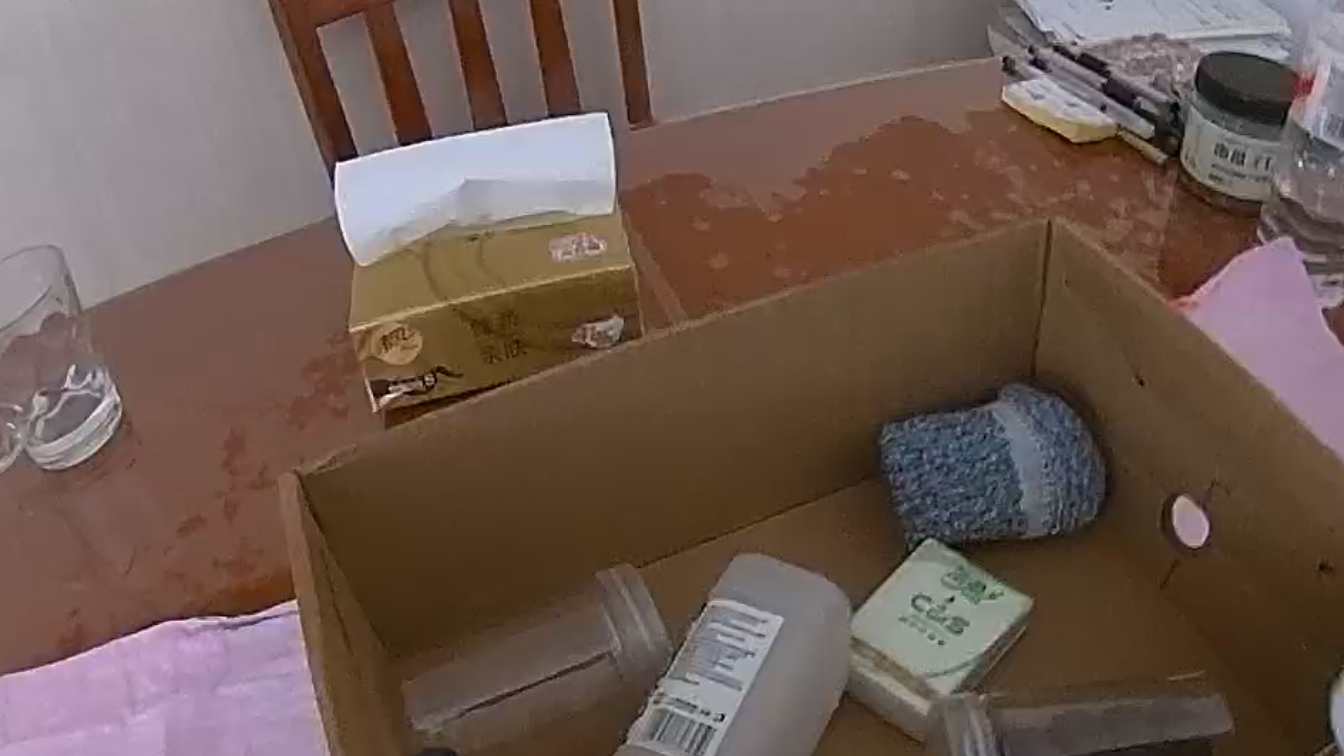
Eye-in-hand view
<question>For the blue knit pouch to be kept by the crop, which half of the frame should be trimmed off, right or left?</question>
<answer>Left</answer>
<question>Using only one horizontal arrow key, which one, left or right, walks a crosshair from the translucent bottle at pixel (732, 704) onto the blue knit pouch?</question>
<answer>Right</answer>
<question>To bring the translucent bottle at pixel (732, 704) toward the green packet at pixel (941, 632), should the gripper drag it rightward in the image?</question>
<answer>Yes</answer>
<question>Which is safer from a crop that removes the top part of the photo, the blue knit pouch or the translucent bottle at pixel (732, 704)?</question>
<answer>The translucent bottle</answer>
